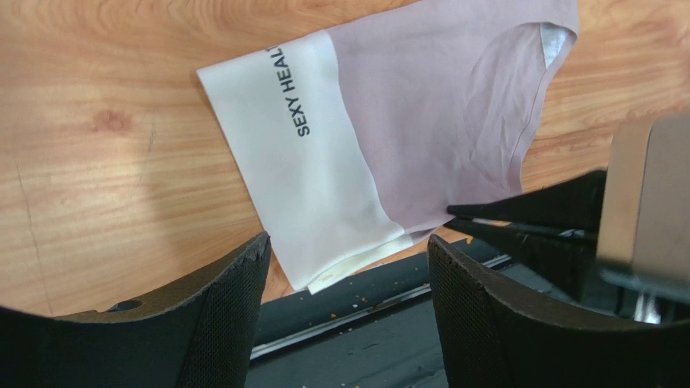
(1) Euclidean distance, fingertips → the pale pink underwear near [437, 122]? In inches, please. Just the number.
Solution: 5.7
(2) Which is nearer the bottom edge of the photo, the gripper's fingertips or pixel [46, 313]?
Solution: pixel [46, 313]
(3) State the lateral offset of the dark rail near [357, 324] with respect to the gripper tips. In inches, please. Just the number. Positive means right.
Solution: 0.2
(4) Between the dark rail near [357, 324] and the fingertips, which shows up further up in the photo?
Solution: the fingertips
